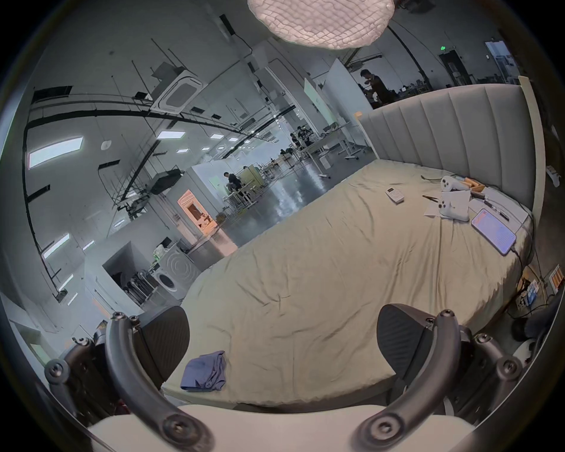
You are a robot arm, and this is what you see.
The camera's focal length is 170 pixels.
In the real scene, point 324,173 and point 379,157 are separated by 8.6 feet, point to point.
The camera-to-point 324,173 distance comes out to 11.7 feet.
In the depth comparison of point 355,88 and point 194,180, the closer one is point 355,88.
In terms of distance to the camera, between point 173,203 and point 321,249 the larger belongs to point 173,203.
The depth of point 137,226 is 19.0 feet.
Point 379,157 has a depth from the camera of 3.5 feet.
